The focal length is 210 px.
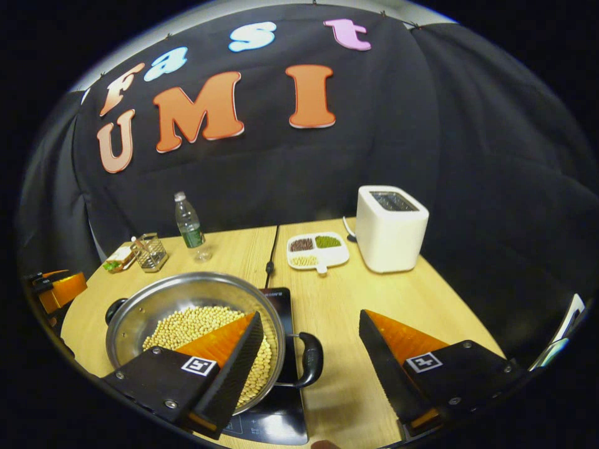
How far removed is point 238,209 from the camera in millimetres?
795

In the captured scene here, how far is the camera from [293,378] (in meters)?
0.193

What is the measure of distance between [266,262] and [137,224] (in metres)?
0.760

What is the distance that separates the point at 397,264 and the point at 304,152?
1.799 ft

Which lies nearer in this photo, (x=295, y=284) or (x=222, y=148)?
(x=295, y=284)

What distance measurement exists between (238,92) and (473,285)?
1325 mm

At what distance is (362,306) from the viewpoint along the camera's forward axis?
360 millimetres

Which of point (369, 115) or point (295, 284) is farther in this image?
point (369, 115)

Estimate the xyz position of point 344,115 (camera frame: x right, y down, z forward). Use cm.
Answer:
(16.5, -47.2, 64.6)

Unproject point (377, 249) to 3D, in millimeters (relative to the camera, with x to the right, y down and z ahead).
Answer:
(168, 60, 405)

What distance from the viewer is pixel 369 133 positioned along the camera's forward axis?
67.8cm

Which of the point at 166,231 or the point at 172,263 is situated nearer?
the point at 172,263

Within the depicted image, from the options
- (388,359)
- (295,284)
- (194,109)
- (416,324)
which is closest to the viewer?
(388,359)

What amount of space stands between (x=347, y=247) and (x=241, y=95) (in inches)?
28.59

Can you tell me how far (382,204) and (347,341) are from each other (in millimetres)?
327

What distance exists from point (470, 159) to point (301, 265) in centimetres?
80.2

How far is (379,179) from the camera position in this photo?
0.766m

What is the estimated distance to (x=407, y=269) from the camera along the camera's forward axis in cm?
42.0

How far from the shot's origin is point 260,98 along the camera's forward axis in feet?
1.954

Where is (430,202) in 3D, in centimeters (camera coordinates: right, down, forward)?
(61.5, -12.2, 79.1)

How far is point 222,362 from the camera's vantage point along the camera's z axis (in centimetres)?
7.3

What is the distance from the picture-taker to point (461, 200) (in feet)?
2.086

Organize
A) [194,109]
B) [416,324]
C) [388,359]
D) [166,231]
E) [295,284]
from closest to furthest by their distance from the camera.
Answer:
[388,359] < [416,324] < [295,284] < [194,109] < [166,231]
